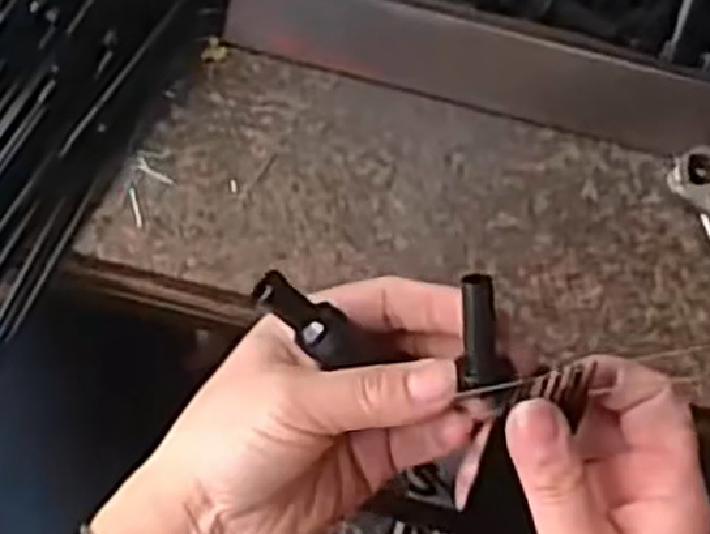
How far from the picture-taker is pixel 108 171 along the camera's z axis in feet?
1.43

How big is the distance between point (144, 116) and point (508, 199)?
0.16 meters

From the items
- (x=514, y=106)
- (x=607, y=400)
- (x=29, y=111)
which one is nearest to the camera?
(x=607, y=400)

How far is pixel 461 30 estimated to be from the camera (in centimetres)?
45.2

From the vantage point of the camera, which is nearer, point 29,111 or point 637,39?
point 29,111

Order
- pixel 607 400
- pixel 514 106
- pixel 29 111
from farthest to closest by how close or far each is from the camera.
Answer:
pixel 514 106 → pixel 29 111 → pixel 607 400

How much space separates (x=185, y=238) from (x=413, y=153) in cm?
10.6

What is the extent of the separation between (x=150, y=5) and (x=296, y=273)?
0.13 m

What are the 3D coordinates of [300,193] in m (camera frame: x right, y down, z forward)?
(-0.024, -0.031, 0.443)

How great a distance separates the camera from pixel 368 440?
1.190ft

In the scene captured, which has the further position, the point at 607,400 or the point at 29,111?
the point at 29,111

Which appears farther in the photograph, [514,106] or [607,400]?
[514,106]

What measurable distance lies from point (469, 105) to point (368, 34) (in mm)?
55

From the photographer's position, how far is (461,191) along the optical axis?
0.45m

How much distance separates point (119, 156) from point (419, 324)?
168 millimetres

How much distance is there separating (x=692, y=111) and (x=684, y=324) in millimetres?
93

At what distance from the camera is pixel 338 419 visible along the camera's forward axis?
1.068 ft

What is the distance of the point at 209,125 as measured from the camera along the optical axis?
0.45m

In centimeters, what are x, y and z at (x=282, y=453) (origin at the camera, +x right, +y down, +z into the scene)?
(-2.3, 5.9, 32.4)

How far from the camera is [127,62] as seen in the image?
0.43 m

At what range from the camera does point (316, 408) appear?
32.5 centimetres

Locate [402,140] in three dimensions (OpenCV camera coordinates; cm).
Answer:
(2.1, -5.6, 45.5)

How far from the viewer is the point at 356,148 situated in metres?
0.45
